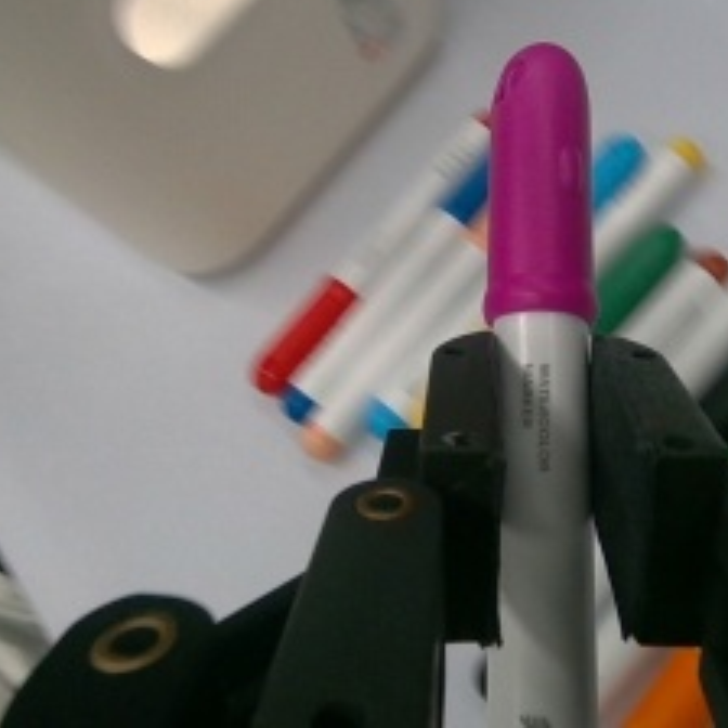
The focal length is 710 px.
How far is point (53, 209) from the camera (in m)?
0.329
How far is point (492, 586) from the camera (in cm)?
7.8
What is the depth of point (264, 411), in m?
0.250
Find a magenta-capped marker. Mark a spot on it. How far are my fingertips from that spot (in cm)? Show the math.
Where the fingertips would meet: pixel (526, 393), depth ≈ 11.2 cm
Magenta-capped marker: pixel (541, 281), depth ≈ 10.4 cm
Ahead = object depth - fingertip depth = 10.4 - 11.2 = -0.8 cm
Right of the fingertips ≈ 0.2 cm
Down from the fingertips ≈ -1.7 cm
Distance = √(ahead² + right² + down²) = √((-0.8)² + 0.2² + (-1.7)²) = 1.9 cm
